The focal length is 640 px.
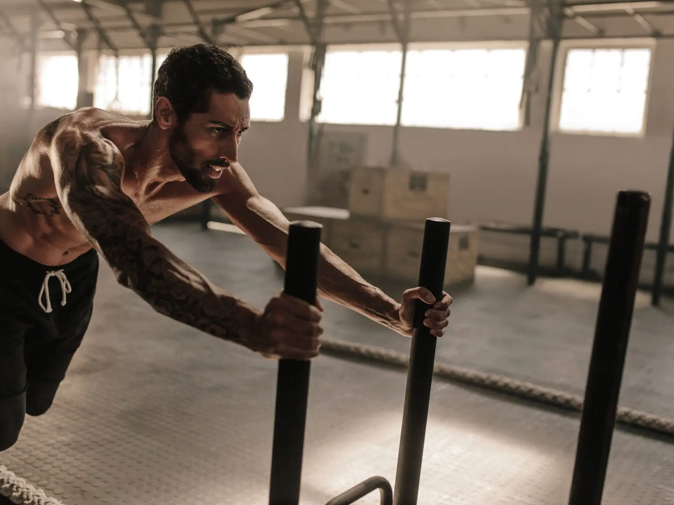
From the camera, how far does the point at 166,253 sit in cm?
100

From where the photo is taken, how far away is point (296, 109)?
9413 millimetres

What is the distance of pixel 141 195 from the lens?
1.53 meters

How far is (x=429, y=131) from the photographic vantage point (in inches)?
315

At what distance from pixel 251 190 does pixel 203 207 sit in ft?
22.7

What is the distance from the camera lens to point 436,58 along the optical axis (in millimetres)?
8085

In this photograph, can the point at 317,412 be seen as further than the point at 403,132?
No

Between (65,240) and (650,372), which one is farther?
(650,372)

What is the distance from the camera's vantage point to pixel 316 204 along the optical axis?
7933mm

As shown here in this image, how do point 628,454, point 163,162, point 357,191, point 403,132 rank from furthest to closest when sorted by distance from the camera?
point 403,132 → point 357,191 → point 628,454 → point 163,162

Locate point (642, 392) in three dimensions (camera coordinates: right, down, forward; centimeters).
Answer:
(146, 67, 301)

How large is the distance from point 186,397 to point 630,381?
2168mm

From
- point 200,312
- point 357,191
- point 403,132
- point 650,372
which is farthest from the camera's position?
point 403,132

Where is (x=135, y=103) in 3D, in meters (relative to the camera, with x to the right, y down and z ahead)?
(-3.48, -2.57, 11.06)

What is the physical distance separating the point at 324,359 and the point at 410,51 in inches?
244

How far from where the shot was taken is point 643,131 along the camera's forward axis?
674 centimetres

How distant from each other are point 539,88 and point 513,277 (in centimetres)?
207

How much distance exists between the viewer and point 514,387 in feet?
9.42

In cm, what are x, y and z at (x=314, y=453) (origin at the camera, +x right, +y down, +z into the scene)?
(-8, 67, 213)

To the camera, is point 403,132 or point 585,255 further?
point 403,132

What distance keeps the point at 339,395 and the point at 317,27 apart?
5.05 m

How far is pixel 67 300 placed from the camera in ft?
5.73

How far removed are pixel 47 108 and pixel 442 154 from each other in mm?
8179
